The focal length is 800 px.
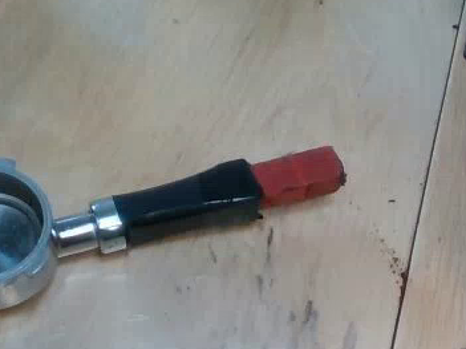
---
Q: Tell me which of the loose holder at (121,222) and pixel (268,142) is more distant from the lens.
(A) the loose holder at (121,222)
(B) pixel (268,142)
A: B
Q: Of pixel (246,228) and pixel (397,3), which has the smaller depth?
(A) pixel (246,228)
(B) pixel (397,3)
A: A
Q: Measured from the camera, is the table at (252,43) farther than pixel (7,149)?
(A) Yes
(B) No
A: A
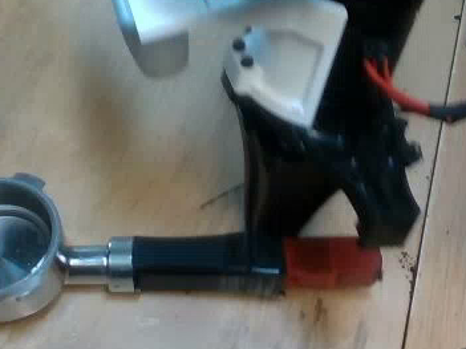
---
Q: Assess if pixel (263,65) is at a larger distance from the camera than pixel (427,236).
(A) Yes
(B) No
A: B
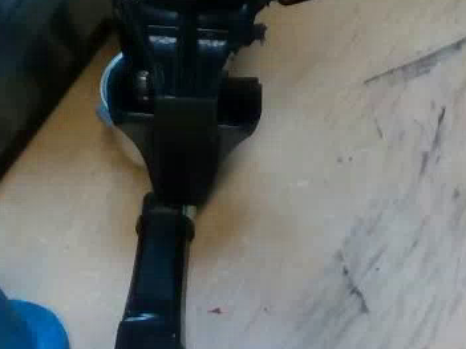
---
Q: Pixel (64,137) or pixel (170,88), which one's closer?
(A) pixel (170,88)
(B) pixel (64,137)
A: A
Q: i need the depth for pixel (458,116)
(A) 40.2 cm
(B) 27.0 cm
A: A
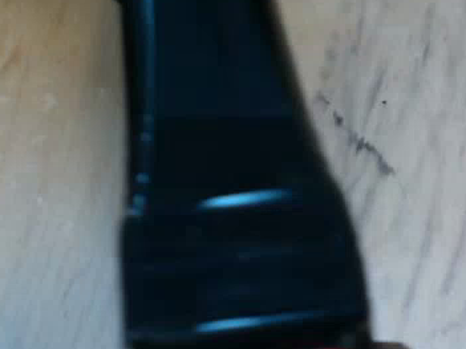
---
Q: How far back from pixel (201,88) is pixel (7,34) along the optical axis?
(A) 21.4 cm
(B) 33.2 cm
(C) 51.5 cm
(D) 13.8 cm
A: D
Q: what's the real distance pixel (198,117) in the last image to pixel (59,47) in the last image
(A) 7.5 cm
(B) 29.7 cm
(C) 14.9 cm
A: C
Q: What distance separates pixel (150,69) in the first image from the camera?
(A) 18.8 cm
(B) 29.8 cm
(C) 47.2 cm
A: C
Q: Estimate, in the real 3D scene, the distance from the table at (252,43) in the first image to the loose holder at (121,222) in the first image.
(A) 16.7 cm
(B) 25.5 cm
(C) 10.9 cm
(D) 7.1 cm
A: A
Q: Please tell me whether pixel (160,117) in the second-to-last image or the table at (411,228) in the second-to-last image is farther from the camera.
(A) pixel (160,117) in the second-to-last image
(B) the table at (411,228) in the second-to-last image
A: B
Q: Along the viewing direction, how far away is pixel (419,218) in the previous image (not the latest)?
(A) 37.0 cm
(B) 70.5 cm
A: A
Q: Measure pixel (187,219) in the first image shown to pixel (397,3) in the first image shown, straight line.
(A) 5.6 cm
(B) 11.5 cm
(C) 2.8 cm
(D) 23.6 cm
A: D
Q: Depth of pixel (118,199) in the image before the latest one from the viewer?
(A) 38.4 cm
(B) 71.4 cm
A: A
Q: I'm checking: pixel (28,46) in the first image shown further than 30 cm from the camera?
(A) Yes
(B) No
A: A
